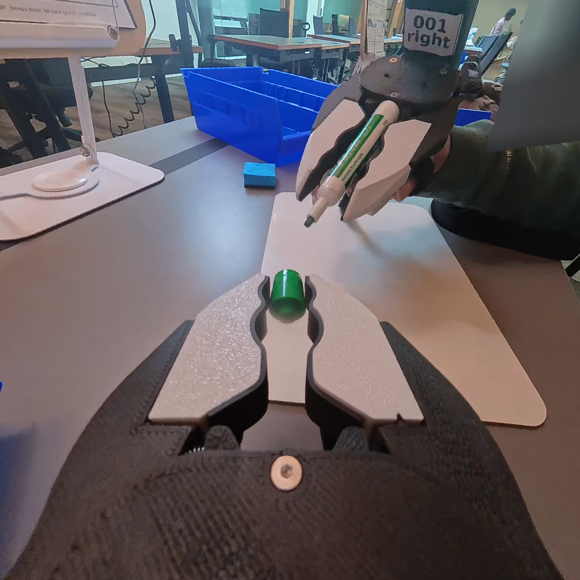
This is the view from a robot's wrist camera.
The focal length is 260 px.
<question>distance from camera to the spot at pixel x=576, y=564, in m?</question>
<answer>0.135m.</answer>
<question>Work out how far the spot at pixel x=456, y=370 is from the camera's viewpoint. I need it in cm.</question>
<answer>21.0cm.</answer>
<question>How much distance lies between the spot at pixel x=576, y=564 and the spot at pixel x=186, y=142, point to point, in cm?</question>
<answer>69.1cm.</answer>
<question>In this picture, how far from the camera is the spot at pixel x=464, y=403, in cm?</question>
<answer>6.8cm.</answer>
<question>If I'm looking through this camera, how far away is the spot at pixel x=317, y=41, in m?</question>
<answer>3.235m.</answer>
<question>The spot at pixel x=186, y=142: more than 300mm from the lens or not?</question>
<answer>Yep.</answer>
